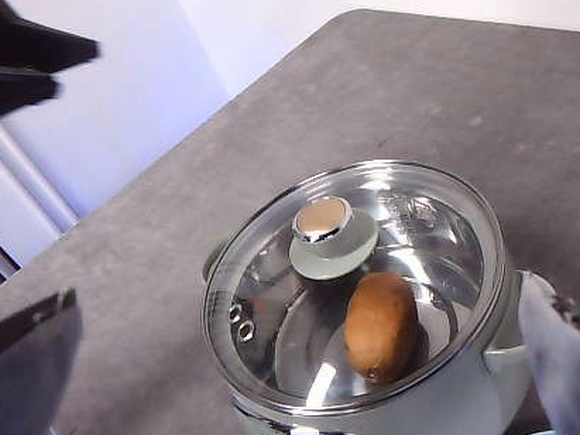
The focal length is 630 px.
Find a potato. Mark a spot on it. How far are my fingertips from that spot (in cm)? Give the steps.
Where the fingertips would meet: at (305, 305), depth ≈ 13.4 cm
Potato: at (381, 318), depth ≈ 47.9 cm
Forward = object depth - fingertip depth = 47.9 - 13.4 = 34.5 cm
Right of the fingertips ≈ 5.7 cm
Down from the fingertips ≈ 7.6 cm
Straight-line distance = sqrt(forward^2 + right^2 + down^2) = sqrt(34.5^2 + 5.7^2 + 7.6^2) = 35.8 cm
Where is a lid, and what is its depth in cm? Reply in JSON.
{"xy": [402, 219], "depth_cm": 55.9}
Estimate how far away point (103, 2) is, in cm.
151.6
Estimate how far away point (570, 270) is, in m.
0.57
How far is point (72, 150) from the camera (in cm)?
159.6
